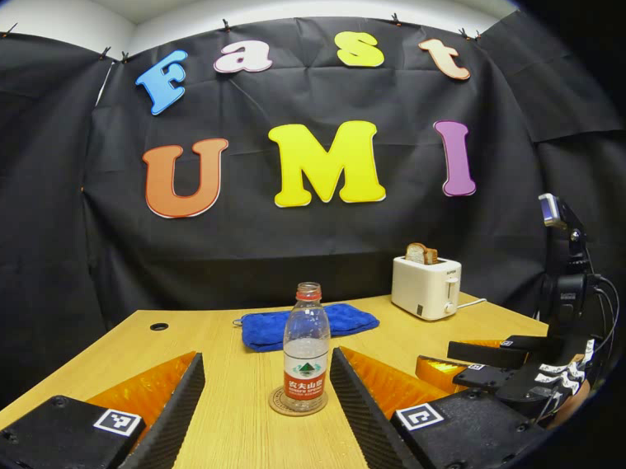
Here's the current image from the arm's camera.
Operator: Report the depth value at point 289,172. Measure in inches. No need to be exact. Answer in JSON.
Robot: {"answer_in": 29}
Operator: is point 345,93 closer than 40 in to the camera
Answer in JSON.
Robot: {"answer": true}
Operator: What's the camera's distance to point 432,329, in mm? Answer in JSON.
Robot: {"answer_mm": 538}
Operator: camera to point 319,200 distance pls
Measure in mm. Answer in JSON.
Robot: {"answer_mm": 753}
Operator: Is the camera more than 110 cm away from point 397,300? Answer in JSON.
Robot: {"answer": false}
